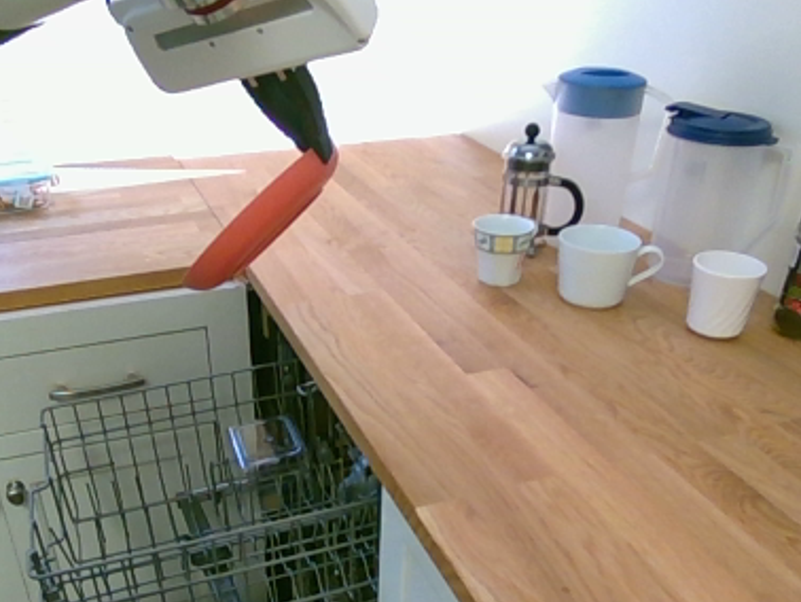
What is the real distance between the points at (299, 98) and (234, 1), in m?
0.10
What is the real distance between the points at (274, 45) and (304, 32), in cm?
3.0
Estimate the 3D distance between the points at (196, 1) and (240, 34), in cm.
5.2
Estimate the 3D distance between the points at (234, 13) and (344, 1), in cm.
9.4
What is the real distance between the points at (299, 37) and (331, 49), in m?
0.03
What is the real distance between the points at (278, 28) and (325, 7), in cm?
4.6
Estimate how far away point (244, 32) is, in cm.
60.8
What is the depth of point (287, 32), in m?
0.59
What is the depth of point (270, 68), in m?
0.63
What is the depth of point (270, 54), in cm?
61.6
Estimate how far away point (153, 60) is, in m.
0.66
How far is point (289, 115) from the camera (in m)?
0.68
